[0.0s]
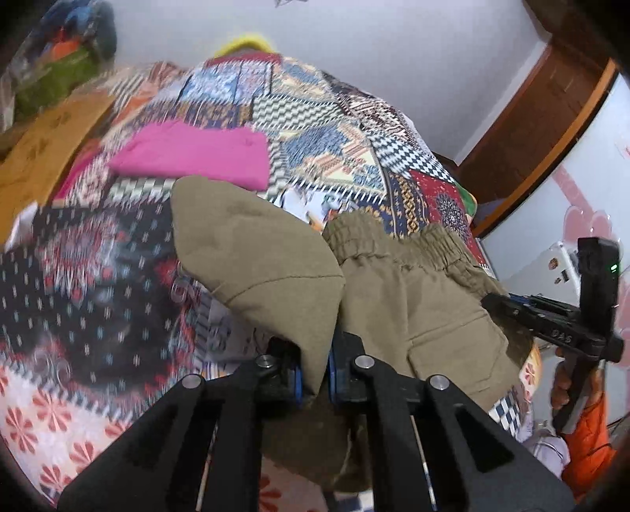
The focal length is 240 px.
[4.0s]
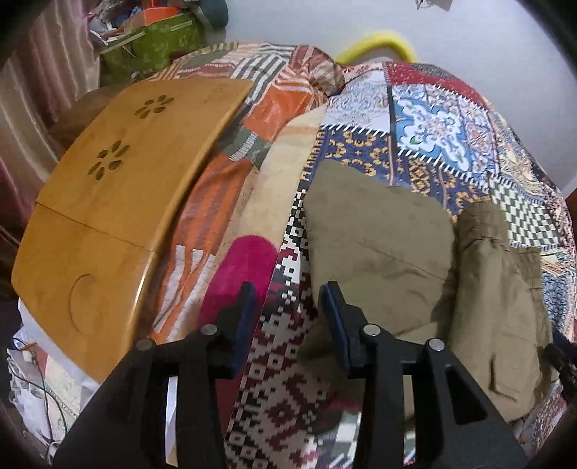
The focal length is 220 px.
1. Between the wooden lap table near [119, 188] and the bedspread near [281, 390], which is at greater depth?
The wooden lap table.
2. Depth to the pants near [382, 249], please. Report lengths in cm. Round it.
13 cm.
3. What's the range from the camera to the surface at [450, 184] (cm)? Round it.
21 cm.
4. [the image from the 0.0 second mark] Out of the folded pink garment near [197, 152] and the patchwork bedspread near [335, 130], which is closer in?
The folded pink garment.
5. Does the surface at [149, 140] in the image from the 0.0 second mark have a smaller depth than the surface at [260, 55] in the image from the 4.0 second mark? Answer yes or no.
Yes.
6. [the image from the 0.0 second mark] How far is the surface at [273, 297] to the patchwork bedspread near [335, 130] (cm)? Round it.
38 cm.
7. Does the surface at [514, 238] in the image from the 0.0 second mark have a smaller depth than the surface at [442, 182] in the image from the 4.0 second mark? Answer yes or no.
No.
